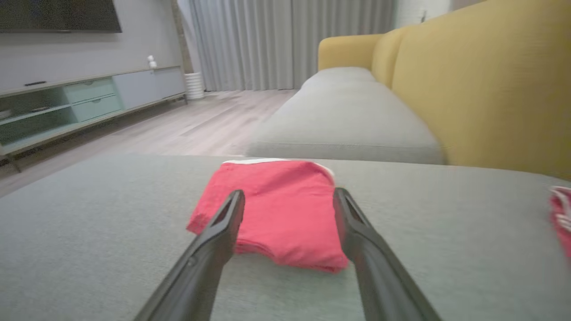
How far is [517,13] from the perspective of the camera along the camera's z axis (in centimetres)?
38.9

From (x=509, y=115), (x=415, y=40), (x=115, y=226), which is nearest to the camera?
(x=115, y=226)

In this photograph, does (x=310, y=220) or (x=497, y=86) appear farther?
(x=497, y=86)

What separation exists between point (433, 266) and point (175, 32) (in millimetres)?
4017

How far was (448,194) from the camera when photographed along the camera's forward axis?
29.4 centimetres

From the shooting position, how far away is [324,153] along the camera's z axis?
605 mm

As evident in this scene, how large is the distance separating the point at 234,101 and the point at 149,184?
290.1 cm

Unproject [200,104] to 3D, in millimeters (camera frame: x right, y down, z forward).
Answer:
(-1136, -984, 2931)

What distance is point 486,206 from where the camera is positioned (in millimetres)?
269

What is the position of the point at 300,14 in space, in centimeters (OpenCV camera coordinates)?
(21.9, -238.7, 315.6)

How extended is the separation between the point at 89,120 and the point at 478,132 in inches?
100.04

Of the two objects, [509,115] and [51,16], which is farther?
[51,16]

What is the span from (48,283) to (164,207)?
0.137 meters

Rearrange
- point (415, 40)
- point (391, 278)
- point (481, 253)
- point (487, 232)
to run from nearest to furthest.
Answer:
point (391, 278) → point (481, 253) → point (487, 232) → point (415, 40)

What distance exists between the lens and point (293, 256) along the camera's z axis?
18.1 centimetres

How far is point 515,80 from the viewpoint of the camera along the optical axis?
396 mm

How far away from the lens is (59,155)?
1.622 metres

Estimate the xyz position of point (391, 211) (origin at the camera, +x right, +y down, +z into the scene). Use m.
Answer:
(0.128, 0.040, 0.266)

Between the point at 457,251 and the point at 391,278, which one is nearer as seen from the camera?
the point at 391,278

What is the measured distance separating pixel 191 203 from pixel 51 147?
242.0 centimetres

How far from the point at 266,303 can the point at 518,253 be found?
9.70 inches

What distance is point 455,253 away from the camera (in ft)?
0.686

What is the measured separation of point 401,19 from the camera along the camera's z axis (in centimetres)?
246.4
